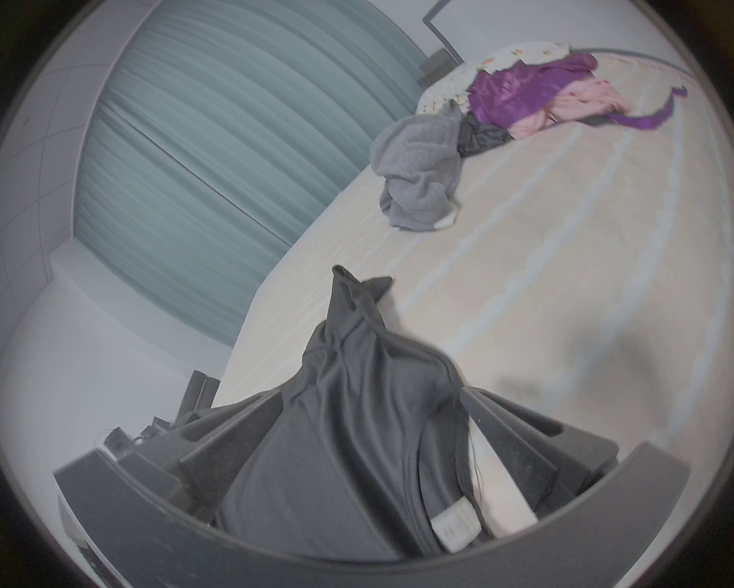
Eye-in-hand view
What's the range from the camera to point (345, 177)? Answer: about 126.8 cm
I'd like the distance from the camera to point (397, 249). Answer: about 29.5 cm
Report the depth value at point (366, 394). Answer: about 18.3 cm
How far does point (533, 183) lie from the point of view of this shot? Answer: about 16.7 cm
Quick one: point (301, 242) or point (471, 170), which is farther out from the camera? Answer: point (301, 242)
